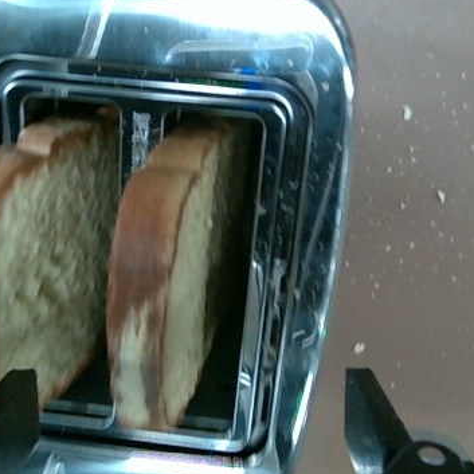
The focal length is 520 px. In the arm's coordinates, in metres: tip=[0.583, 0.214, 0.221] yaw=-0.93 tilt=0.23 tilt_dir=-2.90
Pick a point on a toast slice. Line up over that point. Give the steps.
Toast slice: at (177, 231)
Spot straight below the gripper: (201, 341)
Error right in the image ~ -0.003 m
Error up in the image ~ 0.050 m
Image right, in the arm's axes = (cos(yaw), sin(yaw)) = (cos(-0.93), sin(-0.93)) = (0.598, -0.802)
Image up, in the arm's axes = (-sin(yaw), cos(yaw)) = (0.802, 0.598)
Move = error right * image right + error up * image up = -0.003 * (0.598, -0.802) + 0.050 * (0.802, 0.598) = (0.038, 0.032) m
Goal = tip + move = (0.583, 0.214) + (0.038, 0.032) = (0.621, 0.246) m
Length of the move = sqrt(0.038**2 + 0.032**2) = 0.050 m
Lined up already (within 0.02 m)? 0.050 >= 0.02, so no
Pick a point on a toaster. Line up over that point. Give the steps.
Toaster: at (145, 26)
Spot straight below the gripper: (201, 341)
Error right in the image ~ -0.018 m
Error up in the image ~ 0.108 m
Image right, in the arm's axes = (cos(yaw), sin(yaw)) = (cos(-0.93), sin(-0.93)) = (0.598, -0.802)
Image up, in the arm's axes = (-sin(yaw), cos(yaw)) = (0.802, 0.598)
Move = error right * image right + error up * image up = -0.018 * (0.598, -0.802) + 0.108 * (0.802, 0.598) = (0.076, 0.079) m
Goal = tip + move = (0.583, 0.214) + (0.076, 0.079) = (0.659, 0.293) m
Length of the move = sqrt(0.076**2 + 0.079**2) = 0.110 m
Lined up already (within 0.02 m)? 0.110 >= 0.02, so no
